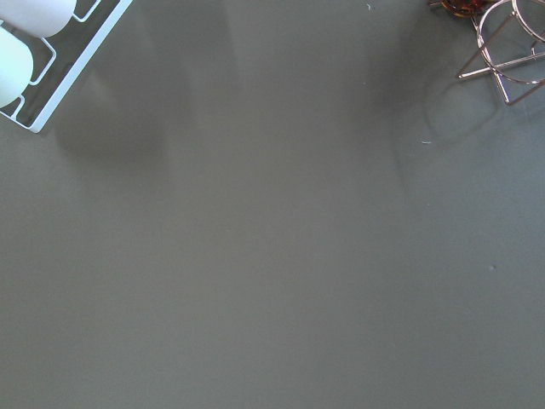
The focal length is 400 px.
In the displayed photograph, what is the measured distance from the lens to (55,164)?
422 millimetres

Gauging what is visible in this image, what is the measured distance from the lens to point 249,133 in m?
0.420

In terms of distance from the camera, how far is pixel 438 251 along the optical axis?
0.397 m

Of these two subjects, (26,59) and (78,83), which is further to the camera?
(78,83)

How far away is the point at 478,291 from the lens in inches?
15.37

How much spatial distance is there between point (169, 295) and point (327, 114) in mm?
248

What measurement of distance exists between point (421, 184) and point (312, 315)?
0.569 ft

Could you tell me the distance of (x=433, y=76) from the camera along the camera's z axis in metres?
0.422

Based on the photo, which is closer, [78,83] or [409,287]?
[409,287]

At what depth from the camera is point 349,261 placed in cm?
39.8

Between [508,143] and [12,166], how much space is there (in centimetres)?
52.4

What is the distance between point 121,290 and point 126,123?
0.577 ft

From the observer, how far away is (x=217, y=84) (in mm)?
428

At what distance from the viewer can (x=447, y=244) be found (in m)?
0.398

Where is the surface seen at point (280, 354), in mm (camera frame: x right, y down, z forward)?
(8, 144, 388)

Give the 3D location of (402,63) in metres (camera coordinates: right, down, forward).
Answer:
(0.139, -0.154, 0.425)

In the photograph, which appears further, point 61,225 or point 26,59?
point 61,225

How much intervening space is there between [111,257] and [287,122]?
230 millimetres

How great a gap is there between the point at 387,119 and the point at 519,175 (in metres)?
0.146

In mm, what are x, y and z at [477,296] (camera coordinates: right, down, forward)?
(201, 89, 390)

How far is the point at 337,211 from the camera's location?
406mm
